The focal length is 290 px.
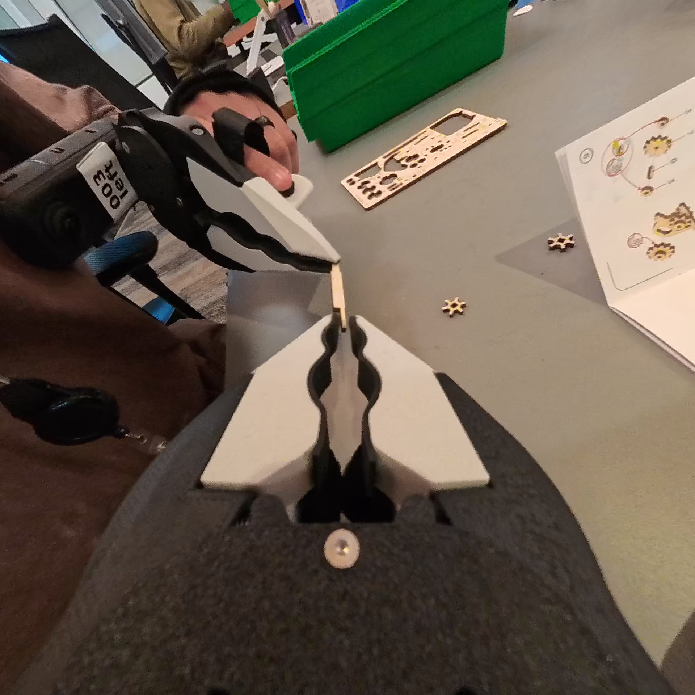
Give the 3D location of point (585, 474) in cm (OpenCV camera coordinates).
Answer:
(10.7, 5.7, 13.1)

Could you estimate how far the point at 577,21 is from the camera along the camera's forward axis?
0.364m

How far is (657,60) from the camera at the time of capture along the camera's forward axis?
0.871ft

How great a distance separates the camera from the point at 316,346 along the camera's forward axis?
4.28 inches

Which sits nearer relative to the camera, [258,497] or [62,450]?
[258,497]

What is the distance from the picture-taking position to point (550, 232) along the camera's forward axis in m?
0.209

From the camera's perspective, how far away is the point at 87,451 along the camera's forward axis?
0.190 meters

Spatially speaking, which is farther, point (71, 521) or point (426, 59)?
point (426, 59)

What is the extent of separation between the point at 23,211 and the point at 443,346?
0.240 meters

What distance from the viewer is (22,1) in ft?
9.551

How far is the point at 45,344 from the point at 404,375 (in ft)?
0.790

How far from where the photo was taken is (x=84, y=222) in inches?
6.92

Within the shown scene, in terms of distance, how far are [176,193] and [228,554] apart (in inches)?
8.33

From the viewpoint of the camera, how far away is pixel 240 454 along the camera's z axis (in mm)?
70

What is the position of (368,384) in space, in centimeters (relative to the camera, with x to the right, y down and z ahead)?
(0.8, 1.4, 10.6)

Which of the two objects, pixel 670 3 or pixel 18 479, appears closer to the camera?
pixel 18 479

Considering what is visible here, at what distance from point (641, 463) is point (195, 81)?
0.341 meters

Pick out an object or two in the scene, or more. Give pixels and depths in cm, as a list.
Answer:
- grey table (470, 376): 17.5 cm
